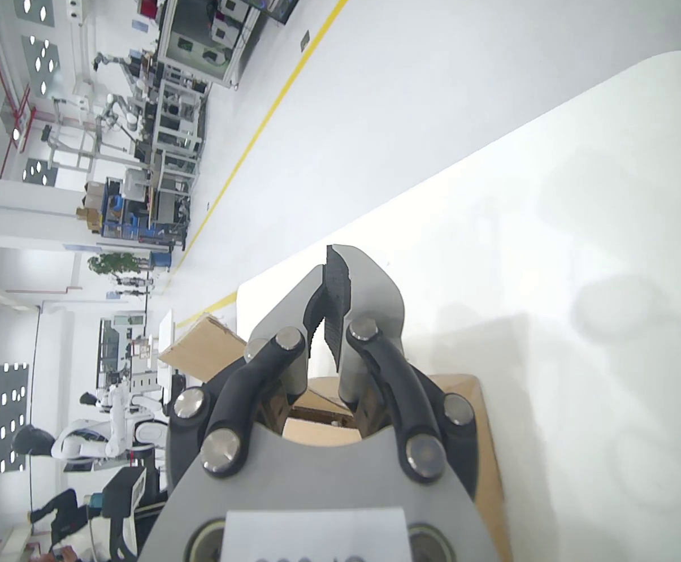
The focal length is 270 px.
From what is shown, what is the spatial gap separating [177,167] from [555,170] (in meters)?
5.66

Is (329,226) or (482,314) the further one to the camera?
(329,226)

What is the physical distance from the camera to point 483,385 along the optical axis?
10.78 inches

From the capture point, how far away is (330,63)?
1521mm

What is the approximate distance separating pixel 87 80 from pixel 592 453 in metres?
7.70

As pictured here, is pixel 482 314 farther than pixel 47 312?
No

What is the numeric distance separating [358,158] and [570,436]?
4.397 ft

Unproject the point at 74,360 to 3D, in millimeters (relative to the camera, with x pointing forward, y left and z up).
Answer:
(5679, 5998, -1814)

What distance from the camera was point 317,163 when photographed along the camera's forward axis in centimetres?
160.5

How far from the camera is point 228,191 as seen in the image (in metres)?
3.02

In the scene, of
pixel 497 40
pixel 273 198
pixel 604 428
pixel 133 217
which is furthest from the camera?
pixel 133 217

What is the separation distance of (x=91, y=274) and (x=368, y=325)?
27.353 feet

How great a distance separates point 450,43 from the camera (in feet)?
3.06

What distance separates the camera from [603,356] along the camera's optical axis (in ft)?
0.66

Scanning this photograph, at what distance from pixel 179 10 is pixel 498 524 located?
156.65 inches

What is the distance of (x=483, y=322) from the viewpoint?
0.27 m

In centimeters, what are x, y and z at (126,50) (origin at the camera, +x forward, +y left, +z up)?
(432.0, 399.1, 429.7)

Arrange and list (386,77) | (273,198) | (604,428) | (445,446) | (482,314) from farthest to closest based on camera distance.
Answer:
1. (273,198)
2. (386,77)
3. (482,314)
4. (604,428)
5. (445,446)

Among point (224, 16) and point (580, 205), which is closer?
point (580, 205)

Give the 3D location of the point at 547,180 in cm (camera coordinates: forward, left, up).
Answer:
(22.7, -17.8, 8.7)

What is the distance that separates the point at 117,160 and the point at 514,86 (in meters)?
6.07

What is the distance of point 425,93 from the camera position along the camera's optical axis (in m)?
1.02

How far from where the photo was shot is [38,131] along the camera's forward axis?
464.6cm
